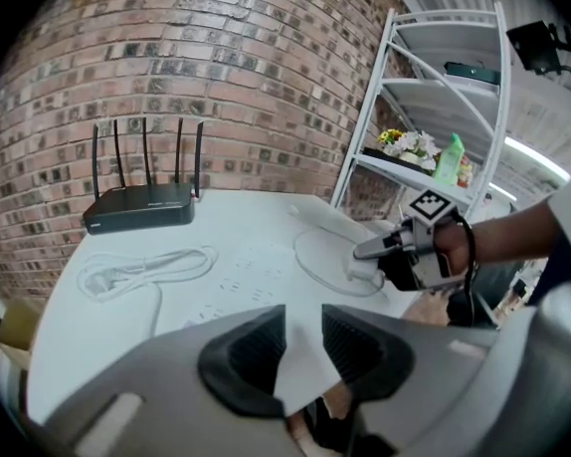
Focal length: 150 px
quick q: point (408, 117) farther from cam than point (205, 219)? yes
Estimate how far point (417, 144) lies from point (222, 224) in the physical scene. About 79.6 cm.
Figure out whether point (296, 194) or point (179, 280) is nearer the camera. Should be point (179, 280).
Going by depth from the camera, is point (417, 144) the nearer one relative to point (222, 224)? no
Quick sanity check: point (344, 105) more than 40 cm out from the camera? yes
From point (296, 194), how far is point (179, 280)? My estimate is 58.1 cm.
